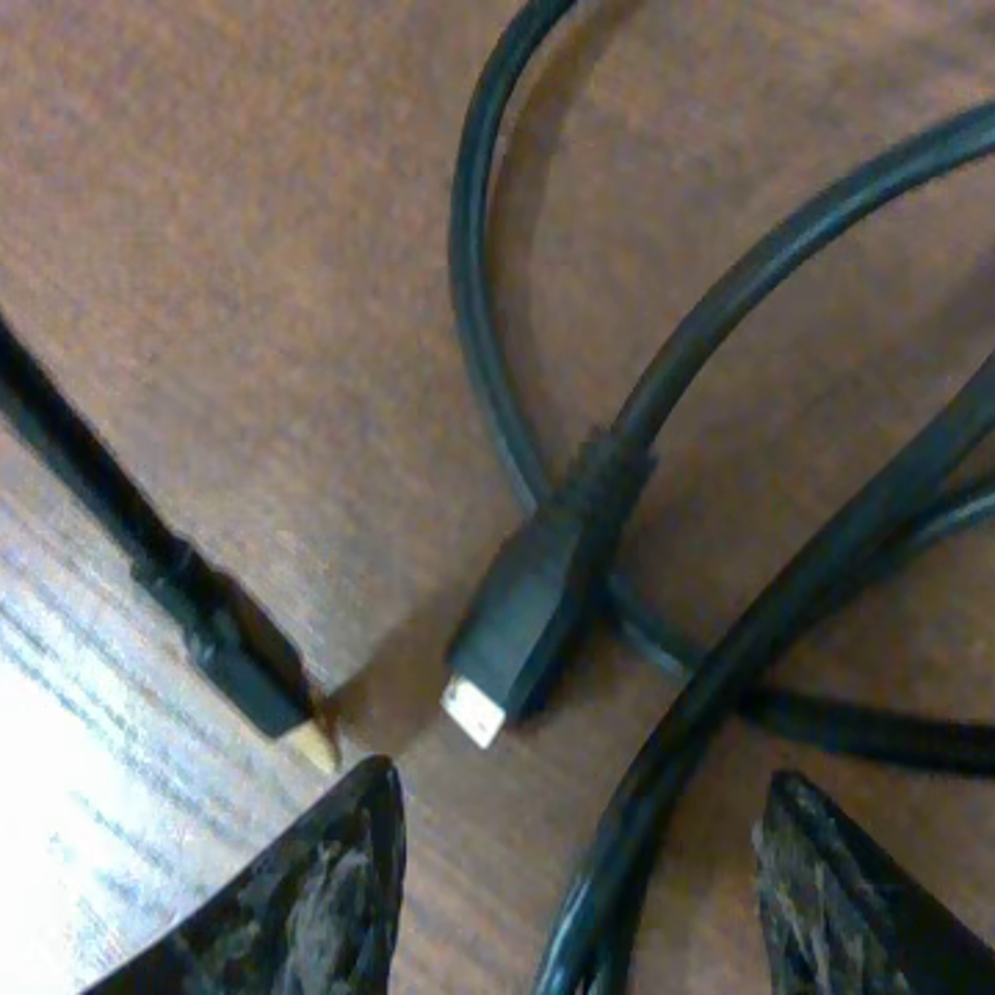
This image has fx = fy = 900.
Q1. need to line up on the silver-tipped plug at column 512, row 659, how much each way
(Unit: millimeters) Reply in plain English.
A1. The move is 10 millimeters to the left and 3 millimeters up.

Q2. How far to the side of the end effector does the gold-tipped plug at column 250, row 667 lie (millimeters)? Reply in plain English.
A2. Around 44 millimeters to the left.

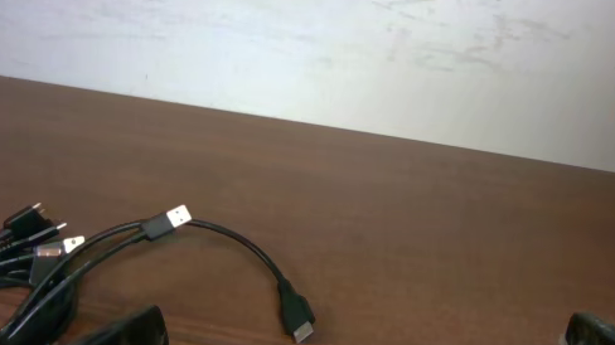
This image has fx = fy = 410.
Q3. How far to the side of the end effector does the loose plug at column 299, row 320 lie (millimeters)? Reply in plain English.
A3. Around 50 millimeters to the left.

